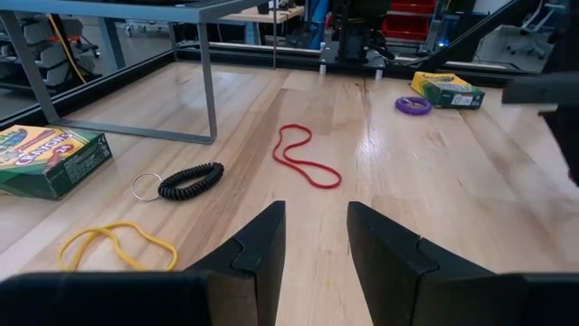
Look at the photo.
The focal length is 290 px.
From the hand's current position, the box at (51, 157) is to the left.
The lateral move that lines the hand up with the black coil is 0.088 meters to the left.
The forward distance from the fingertips along the gripper's pointing direction to the box at (51, 157) is 0.137 meters.
Along the gripper's pointing direction, the black coil lies ahead of the fingertips by 0.162 meters.
